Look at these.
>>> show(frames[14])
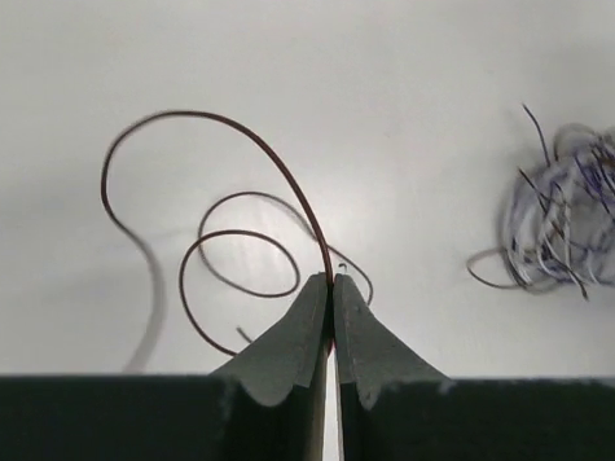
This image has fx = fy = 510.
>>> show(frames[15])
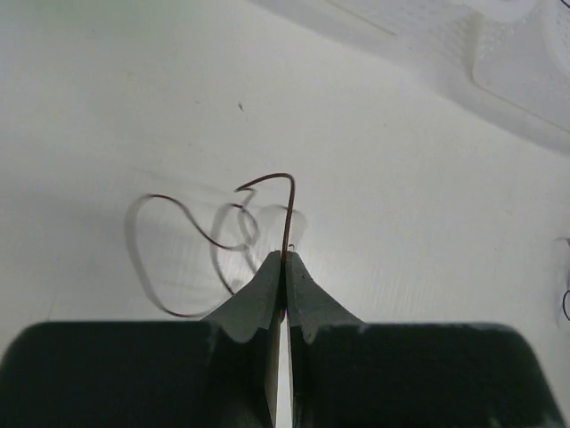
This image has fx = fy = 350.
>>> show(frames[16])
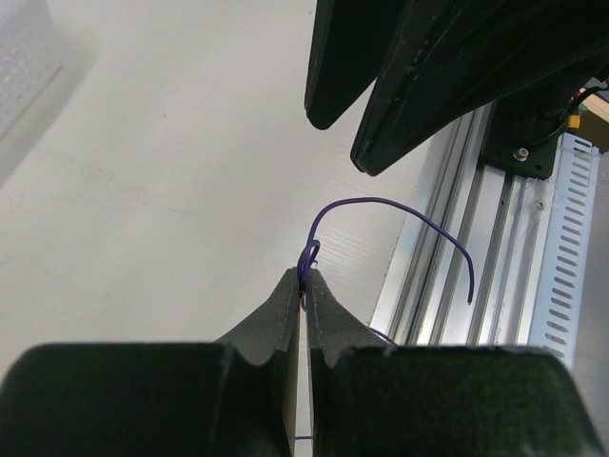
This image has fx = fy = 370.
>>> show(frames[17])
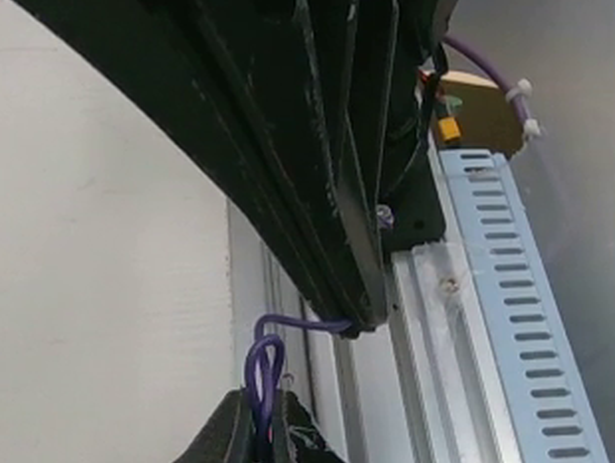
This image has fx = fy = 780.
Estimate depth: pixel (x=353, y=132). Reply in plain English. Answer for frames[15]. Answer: Roughly 0.306 metres from the viewpoint.
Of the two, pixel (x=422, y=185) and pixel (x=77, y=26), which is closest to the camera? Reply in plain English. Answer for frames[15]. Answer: Looks like pixel (x=77, y=26).
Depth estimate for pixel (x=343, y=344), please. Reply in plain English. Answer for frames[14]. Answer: Somewhere near 0.091 metres.
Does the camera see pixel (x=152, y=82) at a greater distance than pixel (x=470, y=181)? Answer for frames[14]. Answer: Nope
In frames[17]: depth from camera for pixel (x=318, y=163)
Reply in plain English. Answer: I'd say 0.152 metres.
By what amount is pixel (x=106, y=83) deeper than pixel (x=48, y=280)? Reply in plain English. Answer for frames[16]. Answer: 0.077 metres, approximately.
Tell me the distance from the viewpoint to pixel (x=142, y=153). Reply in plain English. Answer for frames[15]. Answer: Roughly 0.254 metres.
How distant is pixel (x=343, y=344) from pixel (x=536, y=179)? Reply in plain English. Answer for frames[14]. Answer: Roughly 0.334 metres.
